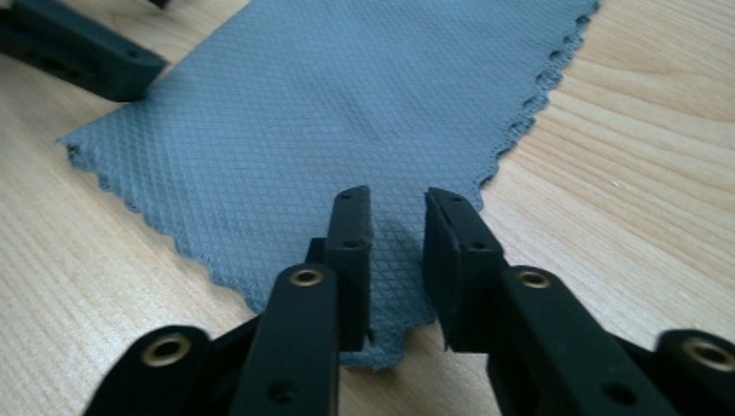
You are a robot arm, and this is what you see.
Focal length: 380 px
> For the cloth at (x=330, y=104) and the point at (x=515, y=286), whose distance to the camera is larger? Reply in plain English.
the cloth at (x=330, y=104)
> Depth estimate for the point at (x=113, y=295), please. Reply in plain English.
Around 4.2 inches.
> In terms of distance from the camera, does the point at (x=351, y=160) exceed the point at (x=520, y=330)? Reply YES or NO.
YES.
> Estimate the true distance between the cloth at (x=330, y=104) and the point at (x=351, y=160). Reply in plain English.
roughly 1.0 inches
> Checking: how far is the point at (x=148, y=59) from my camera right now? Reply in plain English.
Somewhere near 4.8 inches.
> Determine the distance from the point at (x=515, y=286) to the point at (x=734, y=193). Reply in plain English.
roughly 4.5 inches
